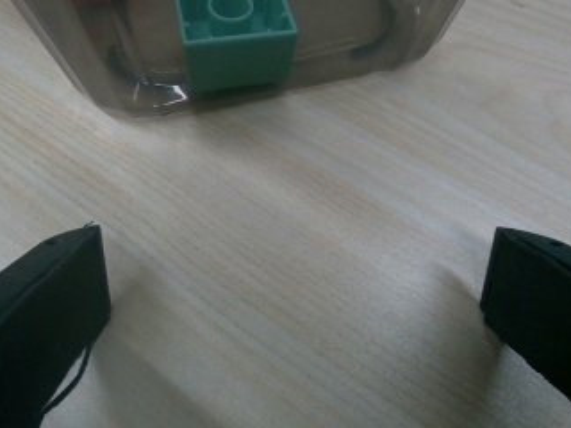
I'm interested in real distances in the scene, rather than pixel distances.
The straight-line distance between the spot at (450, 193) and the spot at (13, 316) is 10.8 centimetres.
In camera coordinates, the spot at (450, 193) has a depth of 11.5 centimetres.
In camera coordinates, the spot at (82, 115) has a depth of 12.1 centimetres.
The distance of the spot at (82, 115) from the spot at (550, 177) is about 14.6 centimetres.
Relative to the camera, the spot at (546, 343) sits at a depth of 7.2 centimetres.
